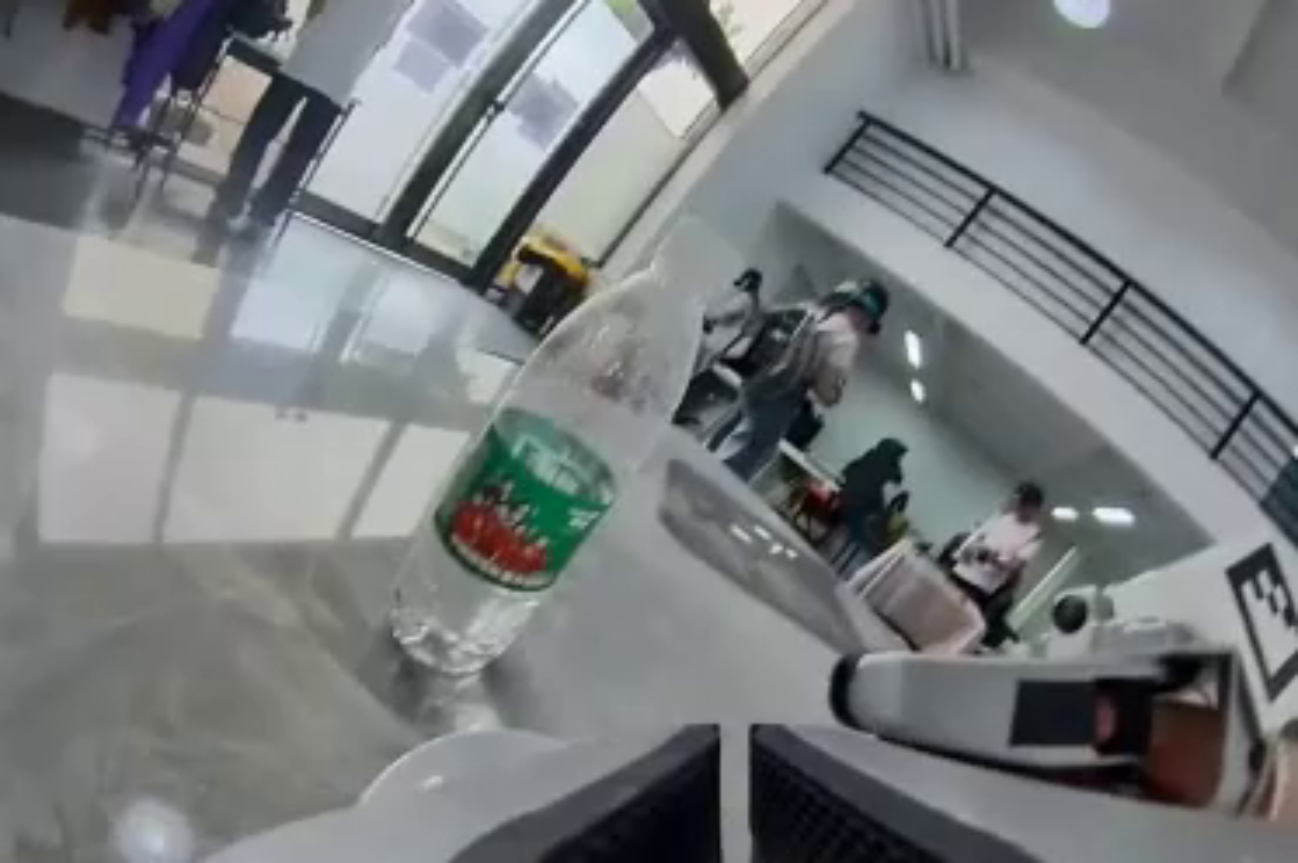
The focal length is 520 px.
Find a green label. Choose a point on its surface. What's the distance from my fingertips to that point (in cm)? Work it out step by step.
Where the fingertips would meet: pixel (764, 699), depth ≈ 11.0 cm
Green label: pixel (523, 499), depth ≈ 19.7 cm
Forward = object depth - fingertip depth = 19.7 - 11.0 = 8.7 cm
Right of the fingertips ≈ -8.8 cm
Down from the fingertips ≈ -3.8 cm
Total distance = √(forward² + right² + down²) = √(8.7² + (-8.8)² + (-3.8)²) = 12.9 cm
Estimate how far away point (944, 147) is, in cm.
414.5
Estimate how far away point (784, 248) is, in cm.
512.9
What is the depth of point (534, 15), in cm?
246.0
